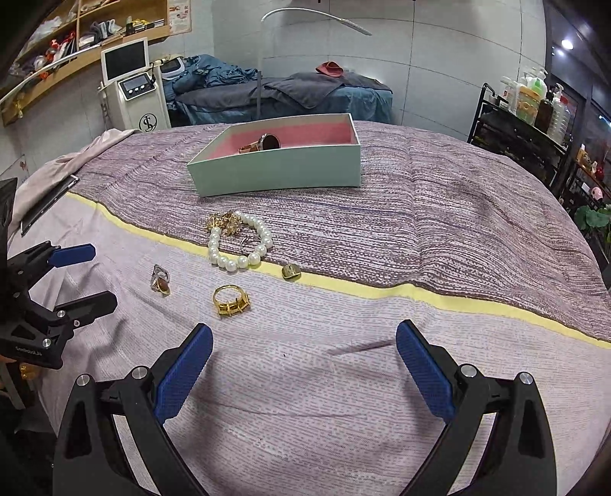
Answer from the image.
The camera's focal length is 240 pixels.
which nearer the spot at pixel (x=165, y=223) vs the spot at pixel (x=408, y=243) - the spot at pixel (x=408, y=243)
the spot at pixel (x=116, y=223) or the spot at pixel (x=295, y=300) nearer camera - the spot at pixel (x=295, y=300)
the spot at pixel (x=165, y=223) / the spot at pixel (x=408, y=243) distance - 0.257 m
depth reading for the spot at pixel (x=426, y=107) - 0.967 m
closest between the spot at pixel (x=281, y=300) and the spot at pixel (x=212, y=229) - the spot at pixel (x=281, y=300)
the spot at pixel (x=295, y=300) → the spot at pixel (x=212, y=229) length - 0.118 m
